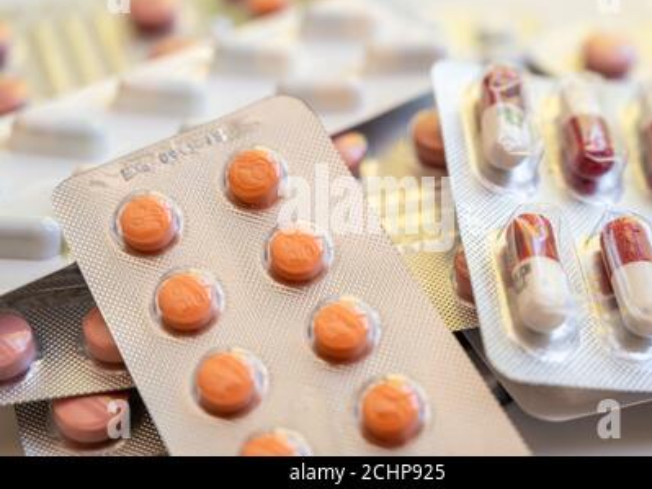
The breadth of the blister pack at pixel (270,298) is about 4.4 centimeters.
At its longest, the blurred pill in background at pixel (89,416) measures roughly 1.0 centimeters.
